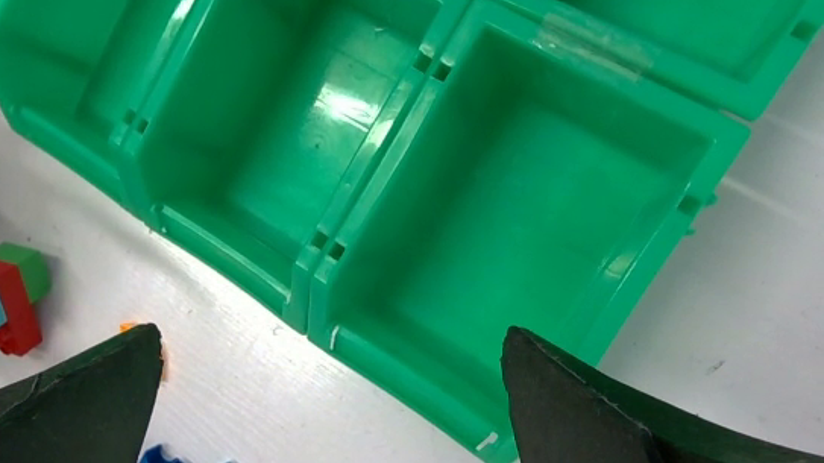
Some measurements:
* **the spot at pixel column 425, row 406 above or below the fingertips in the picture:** below
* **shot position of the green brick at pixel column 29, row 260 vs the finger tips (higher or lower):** higher
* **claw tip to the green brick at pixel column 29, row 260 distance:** 0.319 m
